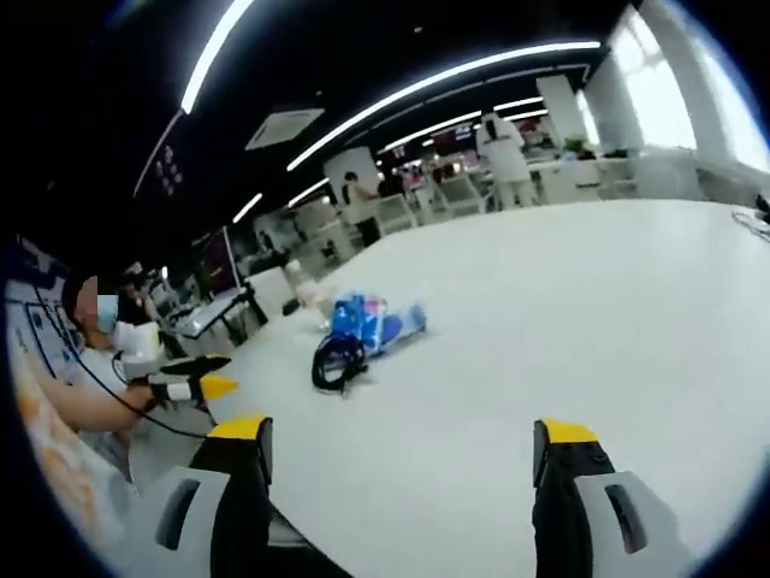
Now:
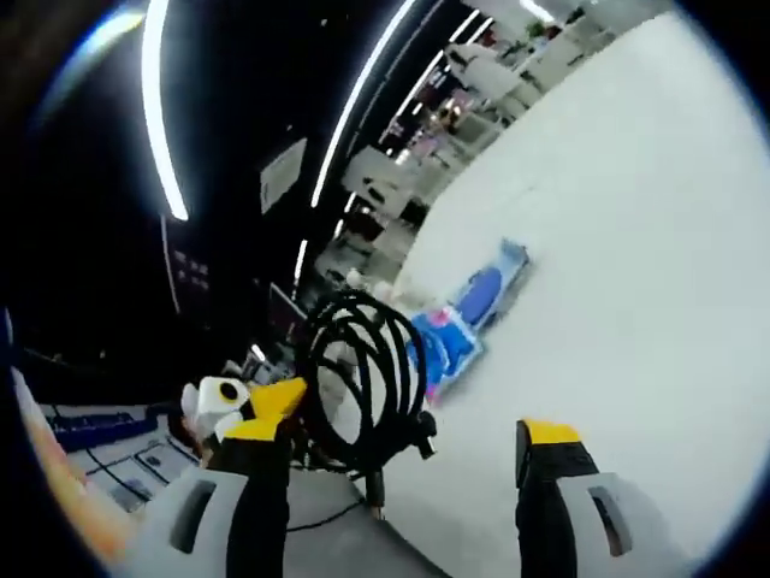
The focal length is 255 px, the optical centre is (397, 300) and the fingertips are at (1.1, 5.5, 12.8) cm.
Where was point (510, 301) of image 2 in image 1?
[398, 349]
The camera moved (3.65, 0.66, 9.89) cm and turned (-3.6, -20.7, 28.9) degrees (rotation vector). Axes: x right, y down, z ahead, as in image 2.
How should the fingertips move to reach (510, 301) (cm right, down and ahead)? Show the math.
In image 1: (398, 349)
Lens distortion: small
Without the rotation = (398, 349) rotated by (3.6, 20.7, -28.9) degrees = (512, 305)
Shift in y = 305 - 301 = 4 px, too small to triangulate
Depth ~ 30.0 cm
Right of the camera ~ 14.3 cm
Down from the camera ~ 0.1 cm
From the fingertips = (right, down, depth) - fingertips = (14.3, 0.1, 30.0) - (1.1, 5.5, 12.8) = (13.2, -5.4, 17.2) cm
Between the fingers? no
